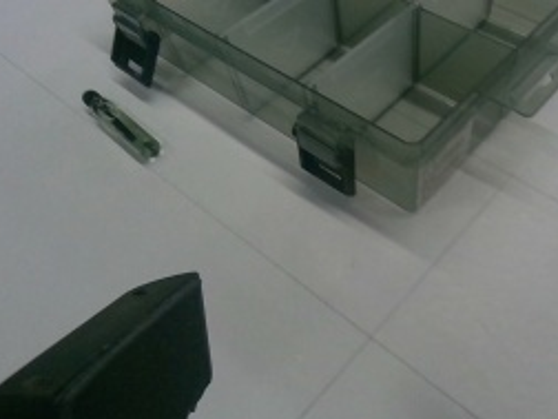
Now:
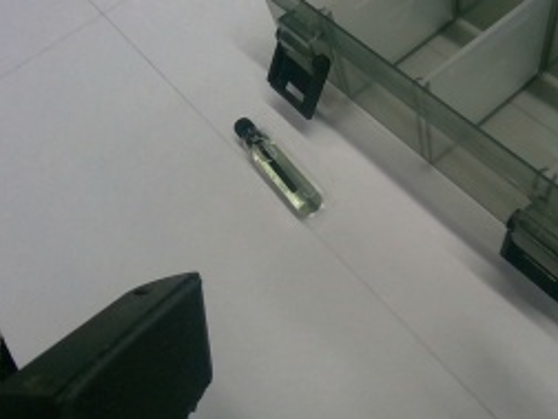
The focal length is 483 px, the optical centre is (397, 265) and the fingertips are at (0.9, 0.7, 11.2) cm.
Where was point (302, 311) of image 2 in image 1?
[143, 230]
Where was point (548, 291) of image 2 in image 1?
[337, 188]
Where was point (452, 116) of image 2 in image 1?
[245, 57]
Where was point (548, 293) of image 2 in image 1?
[337, 189]
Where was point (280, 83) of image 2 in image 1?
[122, 61]
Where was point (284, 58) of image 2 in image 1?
[123, 41]
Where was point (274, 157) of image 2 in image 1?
[117, 116]
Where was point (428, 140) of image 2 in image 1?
[243, 93]
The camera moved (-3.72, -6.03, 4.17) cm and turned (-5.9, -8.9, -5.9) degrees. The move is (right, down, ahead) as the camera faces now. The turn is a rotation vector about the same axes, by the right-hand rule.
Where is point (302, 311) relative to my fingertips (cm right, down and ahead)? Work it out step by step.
Same point in image 1: (143, 230)
Lens distortion: small
Corrected for the turn = (143, 230) rotated by (5.9, 8.9, 5.9) degrees = (236, 162)
Parallax in y = 162 − 311 = -149 px
Pixels from centre = 162 − 265 = -103 px
Depth = (focal length × move down − pixels from centre × move ahead) ÷ parallax = (483 × (-6.03) − (-103) × 4.17) ÷ (-149) = (-2912.49 − (-429.51)) ÷ (-149) = -2482.98 ÷ (-149) = 16.7 cm
Right of the camera = (x − centre x) × depth ÷ focal length = (302 − 397) × 16.7 ÷ 483 = -3.3 cm
Down from the camera = (y − centre y) × depth ÷ focal length = (311 − 265) × 16.7 ÷ 483 = 1.6 cm
Offset = (right, down, depth) − fingertips = (-3.3, 1.6, 16.7) − (0.9, 0.7, 11.2) = (-4.2, 0.9, 5.5) cm
Would closing now pinch that exact spot? no
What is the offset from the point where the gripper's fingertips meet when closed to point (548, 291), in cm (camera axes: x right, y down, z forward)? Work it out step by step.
Same point in image 1: (337, 188)
Lens distortion: small
Corrected for the turn = (337, 188) rotated by (5.9, 8.9, 5.9) degrees = (423, 135)
Parallax in y = 135 − 291 = -156 px
Pixels from centre = 135 − 265 = -130 px
Depth = (focal length × move down − pixels from centre × move ahead) ÷ parallax = (483 × (-6.03) − (-130) × 4.17) ÷ (-156) = (-2912.49 − (-542.1)) ÷ (-156) = -2370.39 ÷ (-156) = 15.2 cm
Right of the camera = (x − centre x) × depth ÷ focal length = (548 − 397) × 15.2 ÷ 483 = 4.8 cm
Down from the camera = (y − centre y) × depth ÷ focal length = (291 − 265) × 15.2 ÷ 483 = 0.8 cm
Offset = (right, down, depth) − fingertips = (4.8, 0.8, 15.2) − (0.9, 0.7, 11.2) = (3.9, 0.1, 4.0) cm
Would closing now pinch that exact spot? no
